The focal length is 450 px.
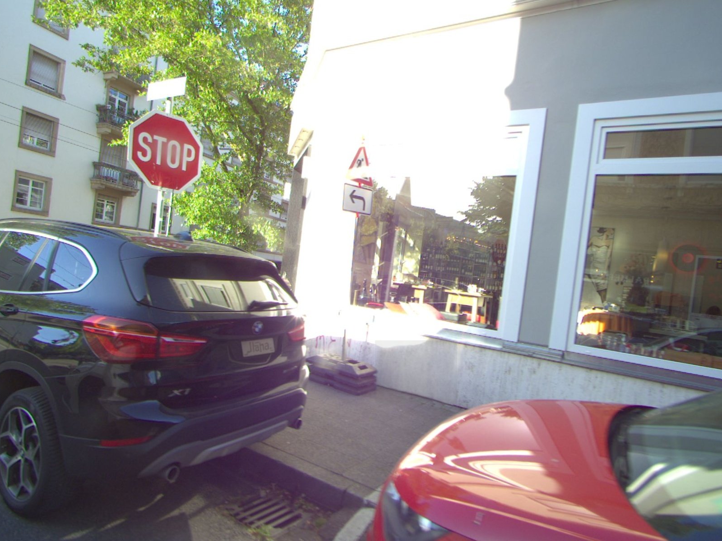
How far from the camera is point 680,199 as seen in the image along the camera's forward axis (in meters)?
7.32

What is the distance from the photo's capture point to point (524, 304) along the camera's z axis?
192 inches

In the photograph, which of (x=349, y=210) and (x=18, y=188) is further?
(x=18, y=188)

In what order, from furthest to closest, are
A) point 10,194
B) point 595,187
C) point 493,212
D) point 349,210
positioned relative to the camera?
point 10,194 → point 493,212 → point 349,210 → point 595,187

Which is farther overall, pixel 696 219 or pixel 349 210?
pixel 696 219

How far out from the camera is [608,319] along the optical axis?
812cm

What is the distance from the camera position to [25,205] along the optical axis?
94.4 feet

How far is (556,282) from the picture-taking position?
15.5 ft

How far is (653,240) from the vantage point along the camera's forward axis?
860 cm

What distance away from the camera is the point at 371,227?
588 centimetres

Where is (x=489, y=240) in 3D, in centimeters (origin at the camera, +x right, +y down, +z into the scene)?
(433, -98, 1496)

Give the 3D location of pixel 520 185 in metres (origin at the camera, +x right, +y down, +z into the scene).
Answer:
(1.80, -0.92, 5.03)

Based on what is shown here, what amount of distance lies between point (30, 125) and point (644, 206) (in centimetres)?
2835

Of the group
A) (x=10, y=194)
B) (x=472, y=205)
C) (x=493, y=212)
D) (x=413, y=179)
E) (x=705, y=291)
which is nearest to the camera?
(x=413, y=179)

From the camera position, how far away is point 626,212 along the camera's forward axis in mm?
8817

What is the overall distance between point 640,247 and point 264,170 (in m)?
10.5

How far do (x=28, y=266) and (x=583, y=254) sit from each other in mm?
4778

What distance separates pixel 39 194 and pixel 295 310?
28.1 m

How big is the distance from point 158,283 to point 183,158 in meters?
3.50

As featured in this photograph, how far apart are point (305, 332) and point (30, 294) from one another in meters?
1.79

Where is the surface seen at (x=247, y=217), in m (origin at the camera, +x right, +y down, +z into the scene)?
(-3.79, -1.71, 14.93)

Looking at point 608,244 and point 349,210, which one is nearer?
point 349,210

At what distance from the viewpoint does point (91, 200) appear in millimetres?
26986
